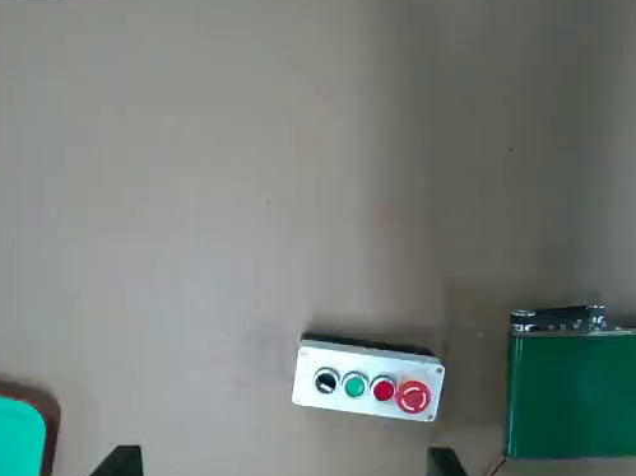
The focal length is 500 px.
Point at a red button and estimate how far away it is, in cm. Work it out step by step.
Pixel: (416, 396)
Opposite edges: (397, 397), (430, 397)
Apparent span = 430 - 397 = 33 px
Real span ~ 3.8 cm
Distance = focal length * real span / apparent span = 500 * 3.8 / 33 = 57.6 cm
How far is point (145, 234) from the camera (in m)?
0.611
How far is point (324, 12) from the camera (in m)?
0.566
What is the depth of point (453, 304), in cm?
62.5
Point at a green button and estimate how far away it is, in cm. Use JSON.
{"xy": [356, 385], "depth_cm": 56.3}
